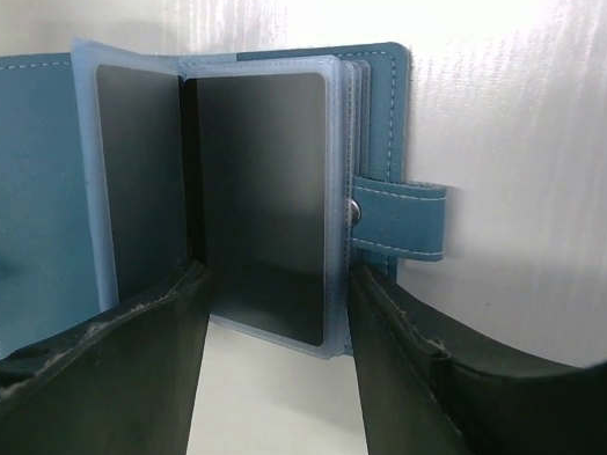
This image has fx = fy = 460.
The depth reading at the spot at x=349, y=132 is 12.7 cm.
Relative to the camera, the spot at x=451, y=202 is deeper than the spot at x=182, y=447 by 2.4 cm.
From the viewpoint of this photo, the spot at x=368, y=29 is 13.4 cm away.
